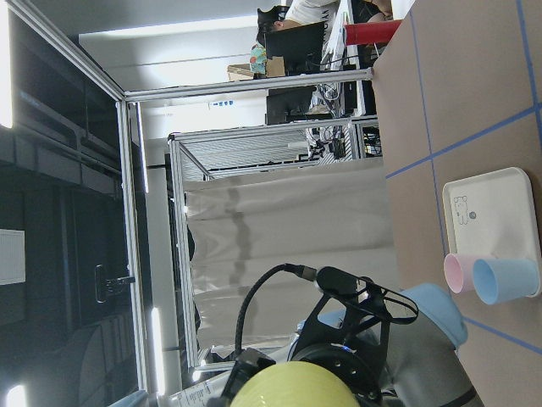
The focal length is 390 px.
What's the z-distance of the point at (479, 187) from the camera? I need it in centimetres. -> Depth: 79.5 centimeters.
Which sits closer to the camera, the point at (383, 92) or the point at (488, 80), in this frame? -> Looks like the point at (488, 80).
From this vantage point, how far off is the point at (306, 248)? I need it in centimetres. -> Roughly 197.7 centimeters.
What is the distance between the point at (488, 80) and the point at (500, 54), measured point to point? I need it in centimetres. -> That's roughly 5.6 centimeters.
